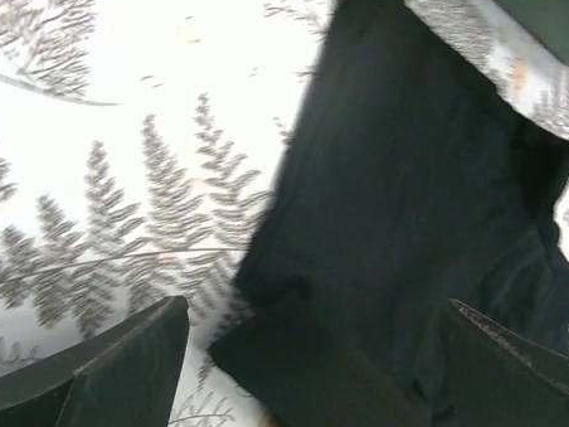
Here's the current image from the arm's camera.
The range offset of the spot at 243,352 beyond the spot at 93,160 is 3.1 centimeters.
From the lens, the spot at 354,243 is about 20.4 centimeters away.
Relative to the camera, the spot at 541,96 sits at a depth of 29.8 centimeters.
The vector from the spot at 541,96 to the spot at 59,234 has a length of 28.1 centimeters.
Comparing the spot at 370,154 with the spot at 59,234, the object at greater depth is the spot at 370,154.
